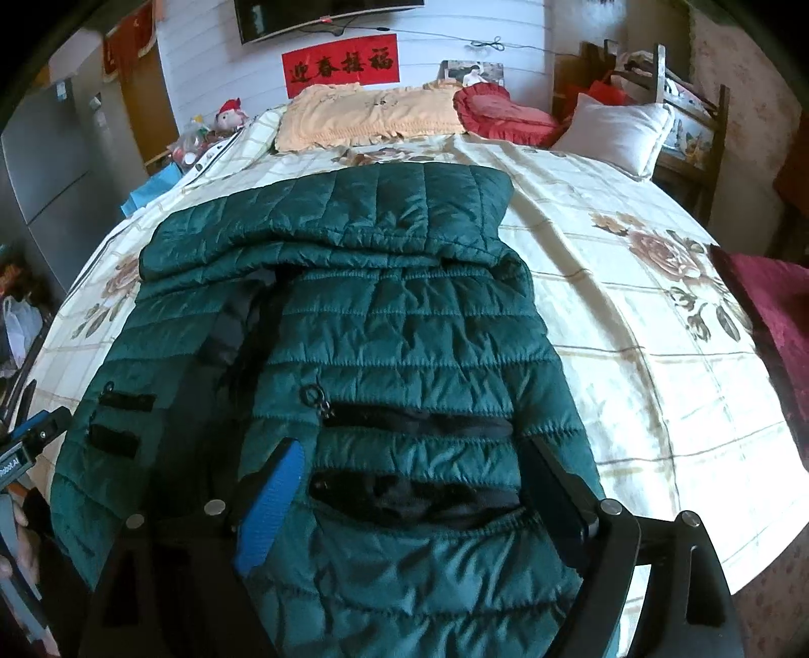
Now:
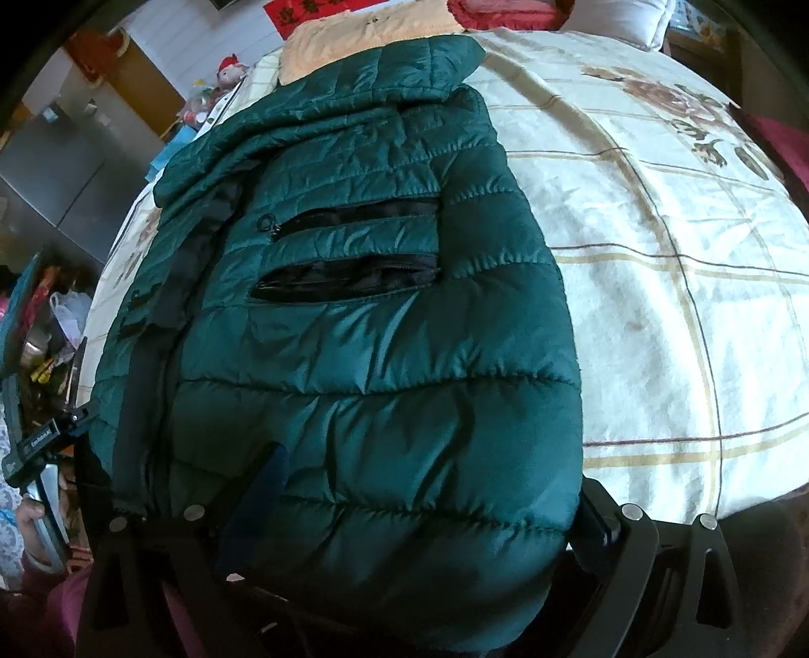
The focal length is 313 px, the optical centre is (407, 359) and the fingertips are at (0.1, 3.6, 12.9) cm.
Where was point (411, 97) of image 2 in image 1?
[464, 258]
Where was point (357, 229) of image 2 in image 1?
[441, 448]
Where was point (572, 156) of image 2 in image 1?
[601, 355]
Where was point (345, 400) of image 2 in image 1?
[458, 621]
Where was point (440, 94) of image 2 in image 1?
[490, 259]
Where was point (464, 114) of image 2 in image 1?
[520, 301]
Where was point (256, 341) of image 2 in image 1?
[340, 558]
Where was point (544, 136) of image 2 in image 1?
[577, 326]
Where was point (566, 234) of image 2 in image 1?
[599, 450]
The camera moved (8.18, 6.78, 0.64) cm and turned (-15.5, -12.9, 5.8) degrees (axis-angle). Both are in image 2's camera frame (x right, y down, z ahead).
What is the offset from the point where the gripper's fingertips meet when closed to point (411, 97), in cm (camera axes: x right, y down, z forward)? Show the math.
Match in image 1: (464, 258)
Lens distortion: noticeable, but triangulation still works here
Corrected for the turn = (464, 258) rotated by (15.5, 12.9, -5.8) degrees = (538, 129)
Shift in x = 538 - 411 = 127 px
Pixels from centre = 538 - 407 = 131 px
Depth = (focal length * move right - pixels from centre * move ahead) / shift = (313 * 8.18 - 131 * 0.64) / 127 = (2560.34 - 83.84) / 127 = 2476.5 / 127 = 19.5 cm
Right of the camera ≈ 0.3 cm
Down from the camera ≈ -22.2 cm
Offset = (right, down, depth) - fingertips = (0.3, -22.2, 19.5) - (0.1, 3.6, 12.9) = (0.2, -25.8, 6.6) cm
Is that point where the fingertips would close? no
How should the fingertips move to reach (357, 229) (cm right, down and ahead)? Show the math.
Match in image 1: (441, 448)
Lens distortion: small
Corrected for the turn = (441, 448) rotated by (15.5, 12.9, -5.8) degrees = (518, 356)
Shift in x = 518 - 357 = 161 px
Pixels from centre = 518 - 407 = 111 px
Depth = (focal length * move right - pixels from centre * move ahead) / shift = (313 * 8.18 - 111 * 0.64) / 161 = (2560.34 - 71.04) / 161 = 2489.3 / 161 = 15.5 cm
Right of the camera ≈ -2.6 cm
Down from the camera ≈ -7.0 cm
Offset = (right, down, depth) - fingertips = (-2.6, -7.0, 15.5) - (0.1, 3.6, 12.9) = (-2.7, -10.6, 2.6) cm
Is that point where the fingertips would close? no
